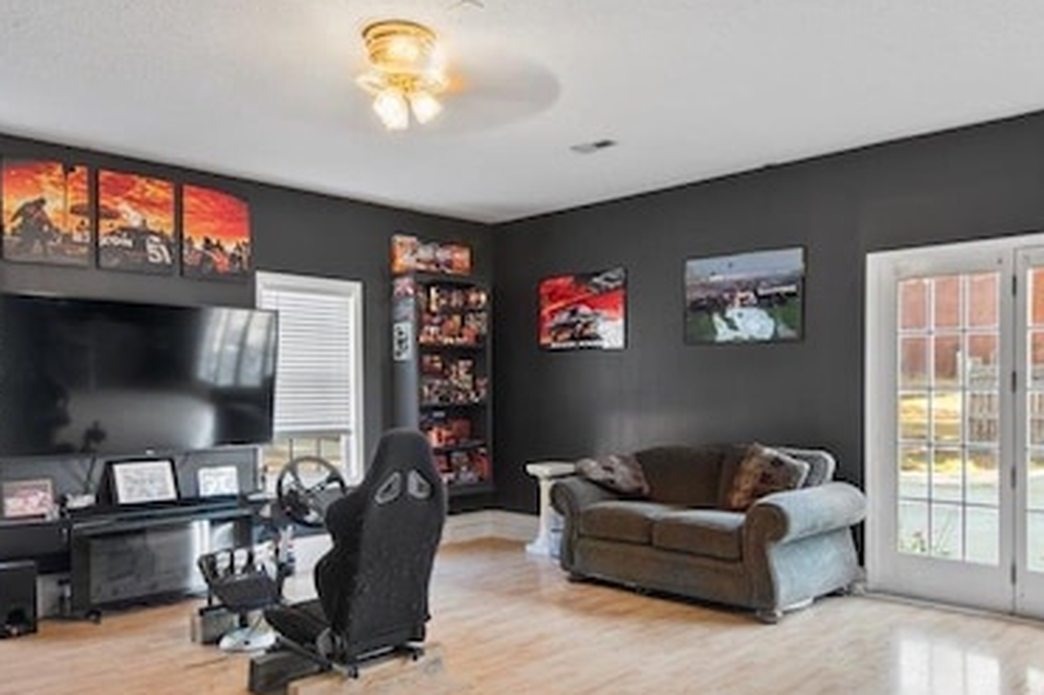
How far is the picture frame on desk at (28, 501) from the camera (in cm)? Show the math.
Edges: (0, 500), (56, 500)
True size ~ 32.4 cm
Apparent size = 56 - 0 = 56 px
Focal length ~ 870 px
Depth = focal length * true size / apparent size = 870 * 32.4 / 56 = 503.4 cm
